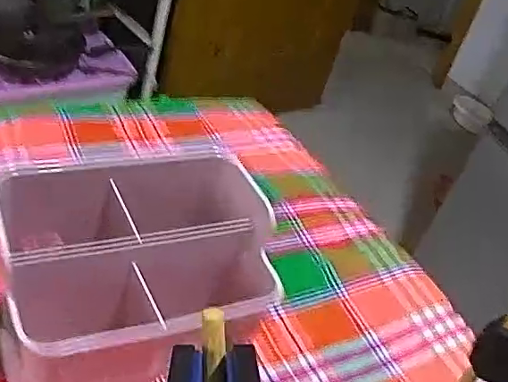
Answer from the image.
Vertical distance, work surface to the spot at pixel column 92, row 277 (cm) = 9.6
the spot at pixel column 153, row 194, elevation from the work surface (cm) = 10.5
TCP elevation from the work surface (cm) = 21.4
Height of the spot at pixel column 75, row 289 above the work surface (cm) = 9.1
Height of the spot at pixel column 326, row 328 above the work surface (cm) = 0.0
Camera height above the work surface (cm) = 32.5
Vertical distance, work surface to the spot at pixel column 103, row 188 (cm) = 11.2
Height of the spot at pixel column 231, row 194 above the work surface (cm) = 11.6
